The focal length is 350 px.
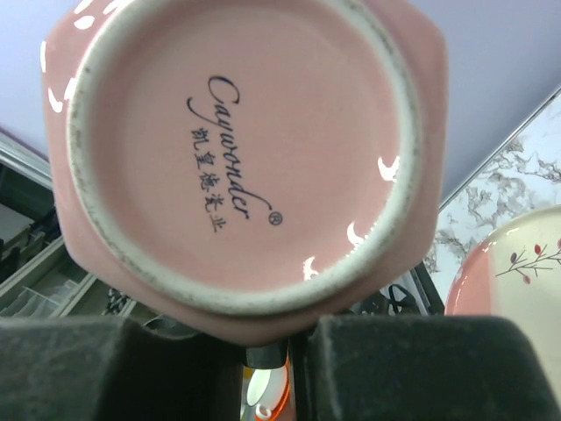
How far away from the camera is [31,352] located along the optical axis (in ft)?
0.106

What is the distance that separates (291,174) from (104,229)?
0.036 m

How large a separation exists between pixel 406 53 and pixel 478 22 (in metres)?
0.618

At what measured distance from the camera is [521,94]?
0.583 metres

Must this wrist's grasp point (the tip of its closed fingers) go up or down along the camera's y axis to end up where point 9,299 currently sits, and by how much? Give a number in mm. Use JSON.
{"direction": "down", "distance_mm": 471}

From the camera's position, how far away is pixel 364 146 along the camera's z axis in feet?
0.226

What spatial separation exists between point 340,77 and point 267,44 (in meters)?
0.016

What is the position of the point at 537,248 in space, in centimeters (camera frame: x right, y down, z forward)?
(26.4, 3.8, 35.2)

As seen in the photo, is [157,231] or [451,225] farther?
[451,225]

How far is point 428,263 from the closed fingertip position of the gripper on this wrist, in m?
0.502

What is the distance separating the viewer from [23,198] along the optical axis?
245.7 centimetres

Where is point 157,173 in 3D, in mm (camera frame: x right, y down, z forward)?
(-25, -8, 67)

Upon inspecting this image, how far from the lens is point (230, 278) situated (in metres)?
0.065

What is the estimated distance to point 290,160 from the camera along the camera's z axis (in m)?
0.069

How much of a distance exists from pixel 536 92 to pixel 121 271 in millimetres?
725

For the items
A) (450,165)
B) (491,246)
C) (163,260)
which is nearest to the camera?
(163,260)

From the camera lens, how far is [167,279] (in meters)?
0.063

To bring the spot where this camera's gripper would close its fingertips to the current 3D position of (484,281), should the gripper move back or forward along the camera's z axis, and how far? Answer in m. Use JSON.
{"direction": "forward", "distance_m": 0.242}

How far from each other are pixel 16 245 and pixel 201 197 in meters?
2.681

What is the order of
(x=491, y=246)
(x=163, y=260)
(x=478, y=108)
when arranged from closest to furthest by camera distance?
(x=163, y=260)
(x=491, y=246)
(x=478, y=108)

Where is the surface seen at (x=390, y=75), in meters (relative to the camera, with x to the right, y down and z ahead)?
(0.020, -0.026, 0.065)

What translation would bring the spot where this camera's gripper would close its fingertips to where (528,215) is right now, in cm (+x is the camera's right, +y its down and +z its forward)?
(28.0, -1.6, 23.1)

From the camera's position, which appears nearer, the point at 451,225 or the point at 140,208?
the point at 140,208

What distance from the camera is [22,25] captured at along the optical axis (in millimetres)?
576

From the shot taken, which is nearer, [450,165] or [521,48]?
[521,48]

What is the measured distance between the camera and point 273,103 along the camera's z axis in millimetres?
68

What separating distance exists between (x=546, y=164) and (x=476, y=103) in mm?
180
